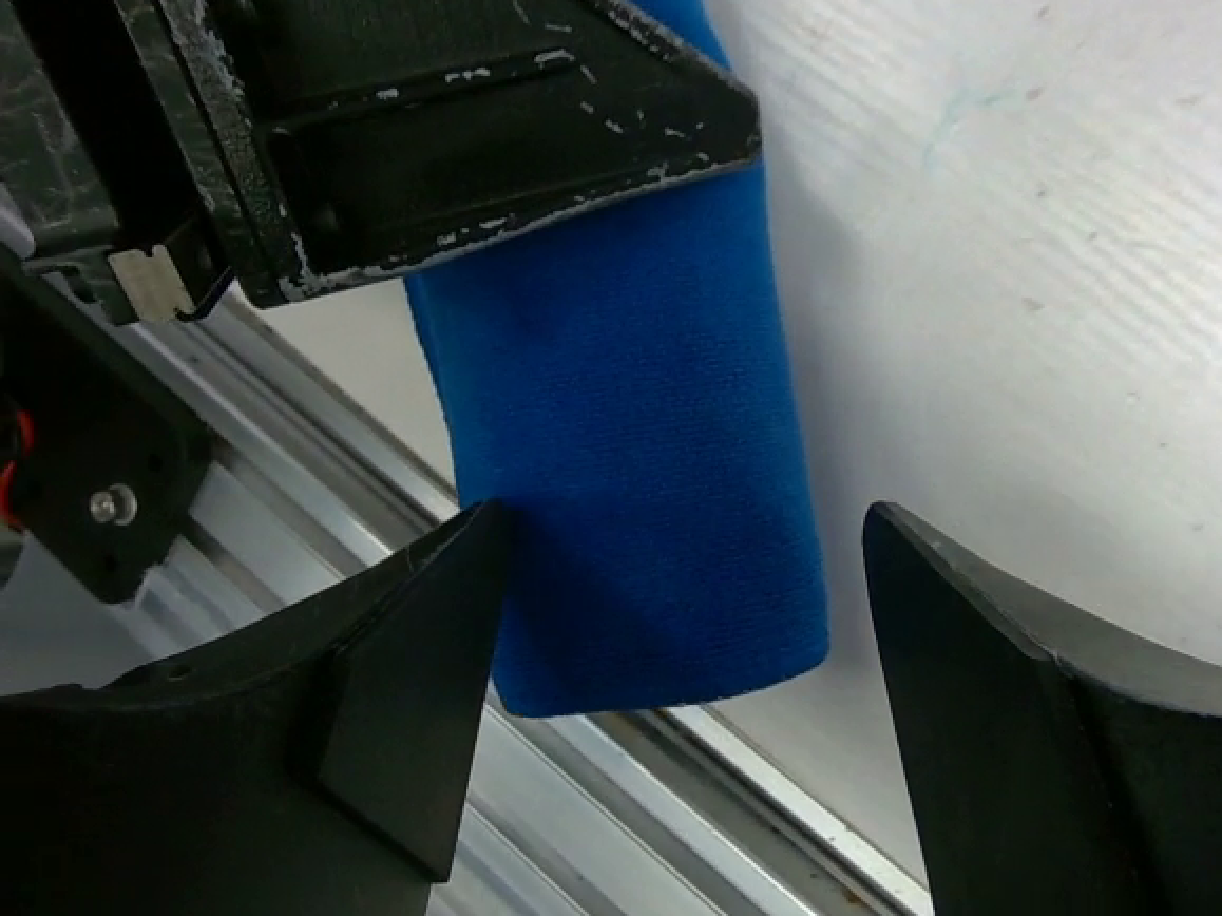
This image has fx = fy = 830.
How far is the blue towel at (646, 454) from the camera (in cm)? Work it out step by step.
True span ≈ 6.6 cm
Edges: (462, 496), (796, 421)
Span in pixels = √((796 − 462)² + (496 − 421)²) = 342 px
Distance from the camera = focal length × true span / span in pixels = 830 × 6.6 / 342 = 16.0 cm
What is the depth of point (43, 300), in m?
0.260
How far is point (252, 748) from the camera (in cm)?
6.4
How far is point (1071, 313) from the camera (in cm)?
17.5
